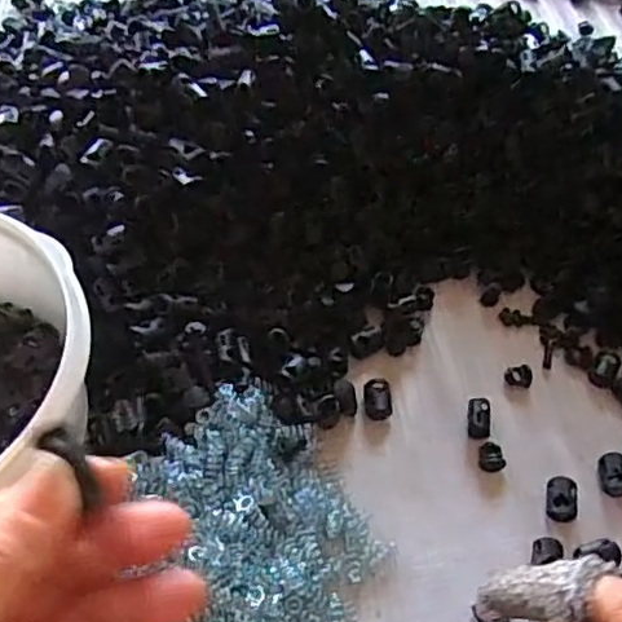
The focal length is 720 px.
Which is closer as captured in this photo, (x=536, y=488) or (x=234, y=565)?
(x=234, y=565)

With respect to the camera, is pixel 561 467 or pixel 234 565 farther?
pixel 561 467

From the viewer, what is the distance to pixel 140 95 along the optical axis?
387 millimetres

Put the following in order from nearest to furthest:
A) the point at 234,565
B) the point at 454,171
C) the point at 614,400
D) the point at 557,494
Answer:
the point at 234,565 → the point at 557,494 → the point at 614,400 → the point at 454,171

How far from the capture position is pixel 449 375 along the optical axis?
1.291 ft

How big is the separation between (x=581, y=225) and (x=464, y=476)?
0.579 ft

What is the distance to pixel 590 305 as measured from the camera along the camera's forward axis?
421 mm

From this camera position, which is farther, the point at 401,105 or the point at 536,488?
the point at 401,105

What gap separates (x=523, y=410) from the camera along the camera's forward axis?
1.268ft

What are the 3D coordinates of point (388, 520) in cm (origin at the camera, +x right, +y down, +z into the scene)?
(3.7, 9.9, 34.0)

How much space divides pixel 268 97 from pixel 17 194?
0.470 ft

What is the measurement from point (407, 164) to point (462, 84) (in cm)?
6.1

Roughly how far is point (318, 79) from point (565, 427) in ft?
0.783

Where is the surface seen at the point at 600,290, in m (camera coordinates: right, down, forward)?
(0.169, -0.012, 0.423)

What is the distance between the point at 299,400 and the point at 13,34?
31.8cm

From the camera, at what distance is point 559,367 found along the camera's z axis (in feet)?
1.330

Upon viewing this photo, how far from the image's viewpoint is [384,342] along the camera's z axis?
0.401 metres

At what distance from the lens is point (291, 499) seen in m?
0.329

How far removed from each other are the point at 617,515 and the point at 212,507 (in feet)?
0.653

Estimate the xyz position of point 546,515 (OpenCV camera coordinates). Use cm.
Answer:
(11.5, 10.0, 35.0)

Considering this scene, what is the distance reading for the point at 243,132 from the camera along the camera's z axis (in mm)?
388

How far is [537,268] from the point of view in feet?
1.432

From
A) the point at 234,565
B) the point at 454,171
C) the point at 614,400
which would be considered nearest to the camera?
the point at 234,565
